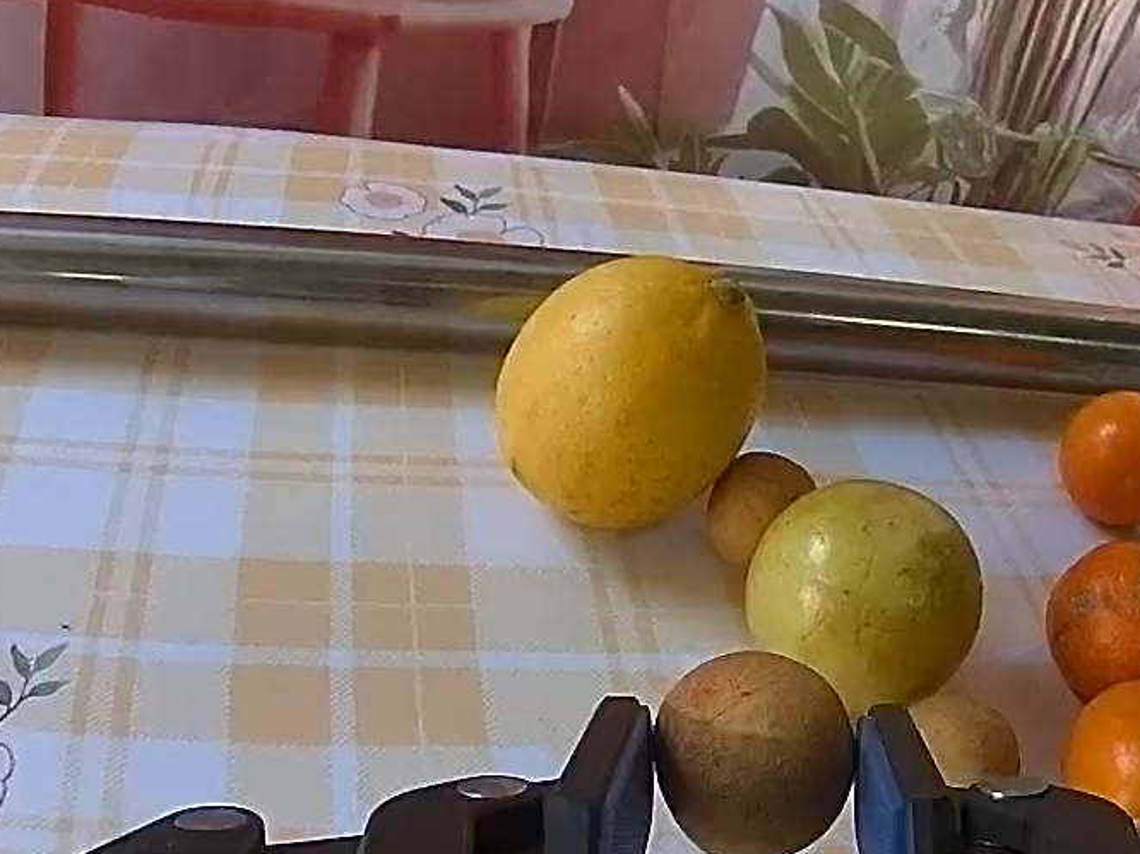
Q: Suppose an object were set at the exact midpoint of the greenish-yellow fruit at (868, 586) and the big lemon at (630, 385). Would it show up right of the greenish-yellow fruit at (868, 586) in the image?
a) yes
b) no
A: b
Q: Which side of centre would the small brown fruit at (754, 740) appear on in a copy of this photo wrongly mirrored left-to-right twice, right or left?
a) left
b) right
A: b
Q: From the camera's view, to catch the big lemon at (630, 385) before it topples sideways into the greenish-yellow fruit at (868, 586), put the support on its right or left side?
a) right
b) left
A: a
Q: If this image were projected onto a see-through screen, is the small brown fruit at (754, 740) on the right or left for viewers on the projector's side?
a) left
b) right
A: b
